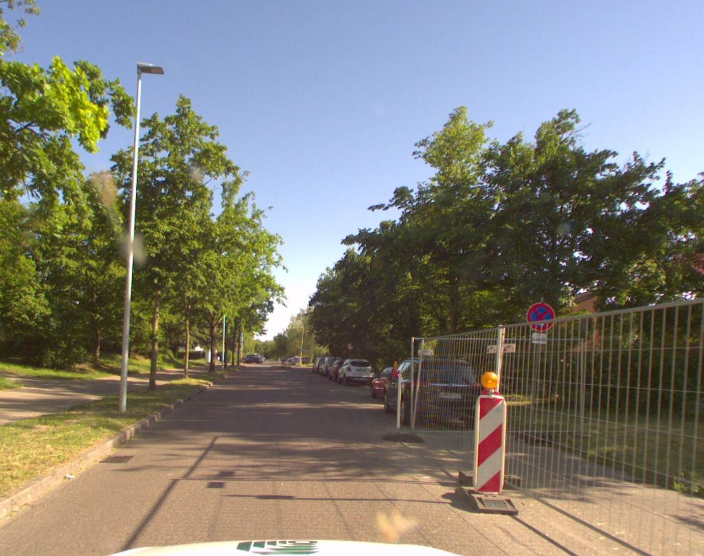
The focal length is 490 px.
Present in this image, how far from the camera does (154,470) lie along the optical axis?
6.12 meters

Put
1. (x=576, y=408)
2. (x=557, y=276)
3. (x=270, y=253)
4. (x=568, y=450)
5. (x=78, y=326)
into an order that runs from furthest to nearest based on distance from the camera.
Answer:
(x=270, y=253) → (x=78, y=326) → (x=557, y=276) → (x=576, y=408) → (x=568, y=450)

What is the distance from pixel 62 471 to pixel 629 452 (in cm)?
875

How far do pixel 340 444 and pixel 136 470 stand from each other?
3582mm

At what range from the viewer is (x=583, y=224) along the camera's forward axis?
757 inches

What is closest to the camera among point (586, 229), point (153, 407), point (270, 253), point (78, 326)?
point (153, 407)

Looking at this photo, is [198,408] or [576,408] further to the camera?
[576,408]

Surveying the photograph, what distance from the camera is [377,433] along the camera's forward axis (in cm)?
1014

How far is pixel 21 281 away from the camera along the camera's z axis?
83.3 ft

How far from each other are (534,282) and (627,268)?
3964 mm

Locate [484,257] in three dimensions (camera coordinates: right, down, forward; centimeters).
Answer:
(434, -59, 1820)

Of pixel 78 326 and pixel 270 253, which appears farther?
pixel 270 253

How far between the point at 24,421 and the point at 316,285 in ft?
190

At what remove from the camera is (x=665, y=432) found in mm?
3836

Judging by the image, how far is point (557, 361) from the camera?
624 inches

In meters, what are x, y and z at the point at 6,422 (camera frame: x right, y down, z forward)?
(-7.08, 2.85, 8.81)

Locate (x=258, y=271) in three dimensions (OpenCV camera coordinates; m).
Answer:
(-7.71, -0.49, 39.11)

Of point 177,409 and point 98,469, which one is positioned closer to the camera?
point 98,469

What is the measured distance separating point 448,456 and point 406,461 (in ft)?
3.28

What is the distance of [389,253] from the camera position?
71.3 feet

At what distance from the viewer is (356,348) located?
46457mm

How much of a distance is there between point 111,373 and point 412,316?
1898 centimetres

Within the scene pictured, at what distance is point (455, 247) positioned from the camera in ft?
67.0
